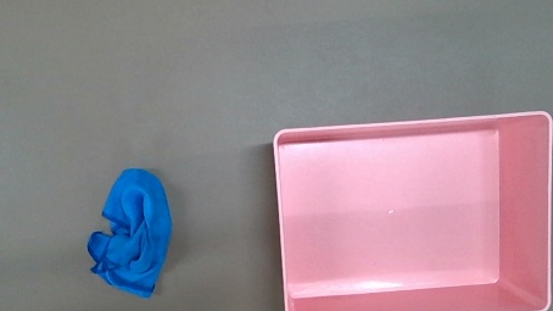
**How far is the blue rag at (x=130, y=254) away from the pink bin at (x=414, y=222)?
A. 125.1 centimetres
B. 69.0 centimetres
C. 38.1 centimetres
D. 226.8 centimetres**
C

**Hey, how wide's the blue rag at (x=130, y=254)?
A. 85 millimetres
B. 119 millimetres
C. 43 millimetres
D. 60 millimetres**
A

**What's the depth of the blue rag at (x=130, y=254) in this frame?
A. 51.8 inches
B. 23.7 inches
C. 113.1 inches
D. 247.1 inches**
B

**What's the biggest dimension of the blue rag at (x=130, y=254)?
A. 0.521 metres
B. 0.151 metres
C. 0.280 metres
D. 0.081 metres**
B

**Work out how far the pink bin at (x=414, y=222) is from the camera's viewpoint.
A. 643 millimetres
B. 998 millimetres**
A

